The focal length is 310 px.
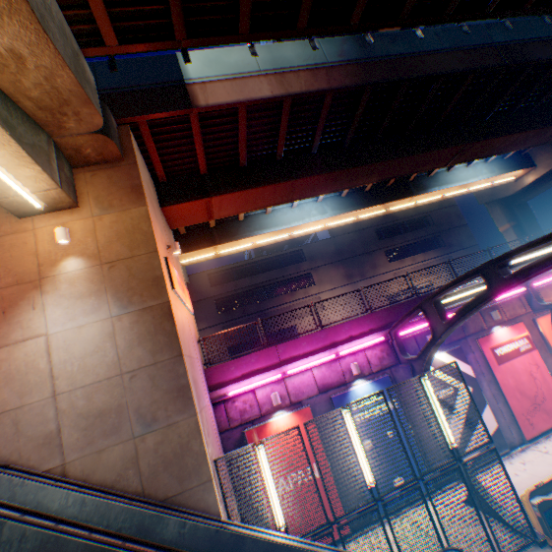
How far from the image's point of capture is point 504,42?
45.4 feet

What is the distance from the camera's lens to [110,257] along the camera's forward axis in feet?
29.2

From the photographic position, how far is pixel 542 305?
44.0ft

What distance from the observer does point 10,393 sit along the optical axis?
25.4ft

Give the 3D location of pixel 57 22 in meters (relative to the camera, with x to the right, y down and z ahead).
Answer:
(-4.41, -5.14, 6.36)

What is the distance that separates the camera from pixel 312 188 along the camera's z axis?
15.7 metres

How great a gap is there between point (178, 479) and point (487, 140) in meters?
20.6

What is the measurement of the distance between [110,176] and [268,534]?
406 inches

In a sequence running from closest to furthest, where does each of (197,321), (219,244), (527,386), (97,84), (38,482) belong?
(38,482)
(97,84)
(527,386)
(219,244)
(197,321)

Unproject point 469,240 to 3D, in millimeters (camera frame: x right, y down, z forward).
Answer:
(25262, -4683, 39913)

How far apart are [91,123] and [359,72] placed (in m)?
9.96

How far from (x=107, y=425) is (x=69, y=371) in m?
1.64

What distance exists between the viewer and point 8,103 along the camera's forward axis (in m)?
6.61

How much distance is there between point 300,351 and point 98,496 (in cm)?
784

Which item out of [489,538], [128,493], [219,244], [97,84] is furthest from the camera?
[219,244]

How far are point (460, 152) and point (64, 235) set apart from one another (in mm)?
18991

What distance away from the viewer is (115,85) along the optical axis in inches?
417

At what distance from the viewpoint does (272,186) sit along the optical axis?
14271 mm

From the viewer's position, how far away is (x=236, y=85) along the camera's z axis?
11.3 m

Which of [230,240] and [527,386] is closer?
[527,386]

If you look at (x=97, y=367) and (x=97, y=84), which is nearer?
(x=97, y=367)

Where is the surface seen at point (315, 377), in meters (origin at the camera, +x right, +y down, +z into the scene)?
(1.60, 4.04, 12.73)

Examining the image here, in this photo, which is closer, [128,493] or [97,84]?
[128,493]
